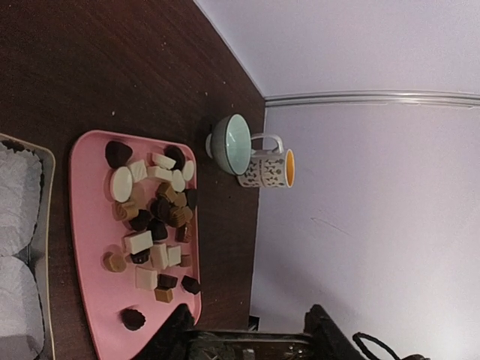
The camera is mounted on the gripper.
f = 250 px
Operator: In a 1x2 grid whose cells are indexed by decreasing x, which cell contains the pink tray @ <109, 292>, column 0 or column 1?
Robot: column 1
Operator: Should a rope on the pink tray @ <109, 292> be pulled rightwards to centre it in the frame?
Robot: yes
